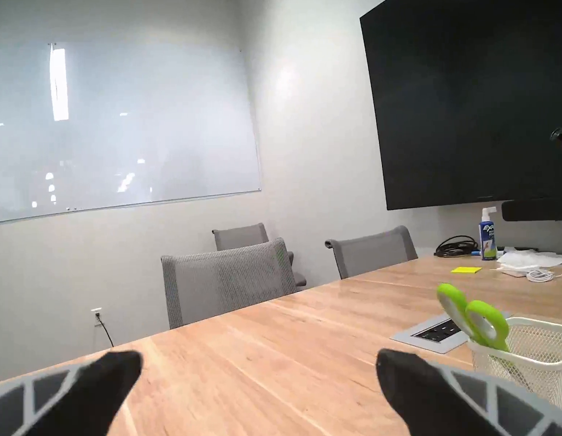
- estimated depth of the spot at (232,9): 3.0m.
- dist the spot at (97,136) to the spot at (63,91): 0.4m.
- distance from camera to the spot at (123,37): 2.5m.
- sensor-to-spot at (97,136) distance: 2.4m.
- the spot at (221,188) depth: 2.8m.
- farther object (the spot at (63,91) | the spot at (440,94)): The spot at (63,91).
